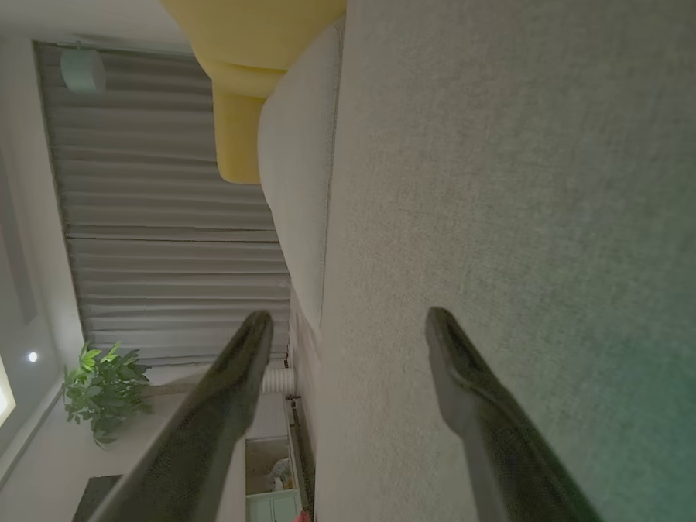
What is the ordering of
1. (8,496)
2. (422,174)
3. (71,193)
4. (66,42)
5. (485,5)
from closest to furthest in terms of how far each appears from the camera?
(485,5)
(422,174)
(8,496)
(66,42)
(71,193)

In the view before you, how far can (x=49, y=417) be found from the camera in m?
3.172

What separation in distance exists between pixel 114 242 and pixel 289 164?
338.0cm

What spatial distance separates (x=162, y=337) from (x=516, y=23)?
436.9cm

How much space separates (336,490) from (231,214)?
359.9cm

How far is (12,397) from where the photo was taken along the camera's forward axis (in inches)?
115.07

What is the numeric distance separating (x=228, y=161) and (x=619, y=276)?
3.049 metres

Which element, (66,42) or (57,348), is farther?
(57,348)

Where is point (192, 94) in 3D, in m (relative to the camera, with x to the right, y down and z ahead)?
(-1.323, -1.414, 3.330)

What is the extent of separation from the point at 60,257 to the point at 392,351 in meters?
4.123

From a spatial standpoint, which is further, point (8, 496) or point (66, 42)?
point (66, 42)

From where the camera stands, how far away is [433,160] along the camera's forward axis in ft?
0.564

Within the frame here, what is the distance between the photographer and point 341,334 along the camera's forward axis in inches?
12.63

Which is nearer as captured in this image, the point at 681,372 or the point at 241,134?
the point at 681,372

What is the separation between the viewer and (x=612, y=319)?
9.1 cm

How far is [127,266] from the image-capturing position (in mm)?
3626

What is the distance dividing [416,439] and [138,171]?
3840 millimetres

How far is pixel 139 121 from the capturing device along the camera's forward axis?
329.8 centimetres

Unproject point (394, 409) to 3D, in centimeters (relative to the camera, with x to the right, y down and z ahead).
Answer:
(2.5, 8.1, 20.4)

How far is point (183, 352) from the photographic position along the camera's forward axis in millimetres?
4013

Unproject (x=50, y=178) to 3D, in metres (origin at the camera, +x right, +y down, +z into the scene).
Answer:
(-2.506, -0.697, 3.201)

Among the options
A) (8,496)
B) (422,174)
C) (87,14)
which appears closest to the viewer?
(422,174)

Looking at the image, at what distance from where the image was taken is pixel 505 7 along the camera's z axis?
0.129m
